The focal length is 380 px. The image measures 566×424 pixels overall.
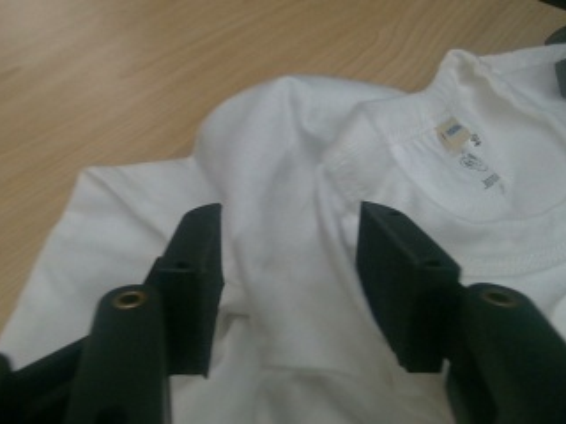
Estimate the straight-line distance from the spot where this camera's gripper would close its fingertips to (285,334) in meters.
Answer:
0.04

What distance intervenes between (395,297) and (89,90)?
8.28 inches

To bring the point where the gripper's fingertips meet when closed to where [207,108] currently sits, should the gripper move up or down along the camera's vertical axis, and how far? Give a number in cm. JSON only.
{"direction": "up", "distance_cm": 6.6}

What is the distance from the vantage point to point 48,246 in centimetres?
15.9

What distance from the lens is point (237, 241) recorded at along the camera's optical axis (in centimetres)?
16.3

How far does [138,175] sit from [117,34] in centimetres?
12.4

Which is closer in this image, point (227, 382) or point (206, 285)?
point (206, 285)

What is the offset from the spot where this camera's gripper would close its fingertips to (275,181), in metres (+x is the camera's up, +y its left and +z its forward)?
(0.021, 0.005, 0.066)

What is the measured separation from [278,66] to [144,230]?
13.8 centimetres

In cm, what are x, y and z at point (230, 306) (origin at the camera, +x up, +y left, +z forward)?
(-3.6, 2.0, 14.4)

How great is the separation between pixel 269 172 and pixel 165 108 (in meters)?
0.08

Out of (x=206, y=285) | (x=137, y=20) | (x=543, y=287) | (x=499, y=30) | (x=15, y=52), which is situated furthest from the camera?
(x=499, y=30)

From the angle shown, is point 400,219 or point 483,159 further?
point 483,159

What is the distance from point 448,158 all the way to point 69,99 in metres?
0.21

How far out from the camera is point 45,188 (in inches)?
6.91

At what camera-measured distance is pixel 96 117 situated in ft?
0.67

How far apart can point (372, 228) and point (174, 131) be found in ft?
0.47

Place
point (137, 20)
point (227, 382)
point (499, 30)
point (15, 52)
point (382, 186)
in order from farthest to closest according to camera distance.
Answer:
1. point (499, 30)
2. point (137, 20)
3. point (15, 52)
4. point (382, 186)
5. point (227, 382)

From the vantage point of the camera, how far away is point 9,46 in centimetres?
23.0

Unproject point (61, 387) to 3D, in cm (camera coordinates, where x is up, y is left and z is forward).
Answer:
(-2.9, 3.6, 5.9)

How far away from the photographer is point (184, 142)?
0.20m

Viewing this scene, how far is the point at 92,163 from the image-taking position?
0.612ft

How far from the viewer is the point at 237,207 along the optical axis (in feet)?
0.56

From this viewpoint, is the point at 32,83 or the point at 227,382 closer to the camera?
the point at 227,382

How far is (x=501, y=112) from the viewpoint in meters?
0.20

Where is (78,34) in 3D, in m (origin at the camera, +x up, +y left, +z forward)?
(0.119, 0.137, 0.243)

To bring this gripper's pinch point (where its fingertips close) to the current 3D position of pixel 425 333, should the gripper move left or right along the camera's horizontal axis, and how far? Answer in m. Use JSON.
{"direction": "right", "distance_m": 0.026}
